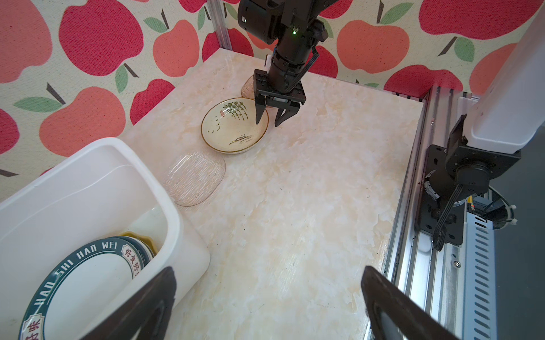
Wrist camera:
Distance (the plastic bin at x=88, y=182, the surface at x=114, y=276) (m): 0.157
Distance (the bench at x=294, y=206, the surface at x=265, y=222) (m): 0.068
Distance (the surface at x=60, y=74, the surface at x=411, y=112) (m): 0.839
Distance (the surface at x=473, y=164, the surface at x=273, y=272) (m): 0.345
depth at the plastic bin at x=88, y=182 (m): 0.305
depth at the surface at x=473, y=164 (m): 0.272
